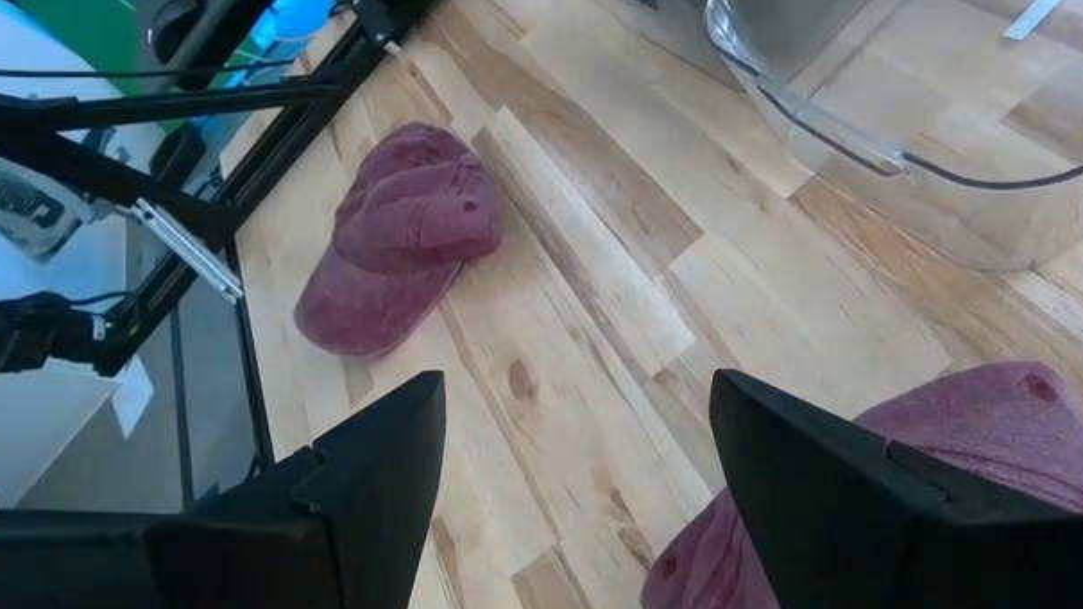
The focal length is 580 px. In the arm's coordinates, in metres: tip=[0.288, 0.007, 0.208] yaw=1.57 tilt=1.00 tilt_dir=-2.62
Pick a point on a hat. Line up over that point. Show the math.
Hat: at (417, 214)
Where the gripper would land: (849, 500)
Gap right in the image ≈ -0.224 m
Gap up in the image ≈ 0.203 m
Image right, in the arm's axes = (cos(yaw), sin(yaw)) = (cos(1.57), sin(1.57)) = (0.001, 1.000)
Image up, in the arm's axes = (-sin(yaw), cos(yaw)) = (-1.000, 0.001)
Move = gap right × image right + gap up × image up = -0.224 × (0.001, 1.000) + 0.203 × (-1.000, 0.001) = (-0.203, -0.224) m
Goal = tip + move = (0.288, 0.007) + (-0.203, -0.224) = (0.085, -0.217) m
Length of the move = √((-0.203)² + (-0.224)²) = 0.302 m
Already lined up (within 0.02 m)? 0.302 ≥ 0.02, so no
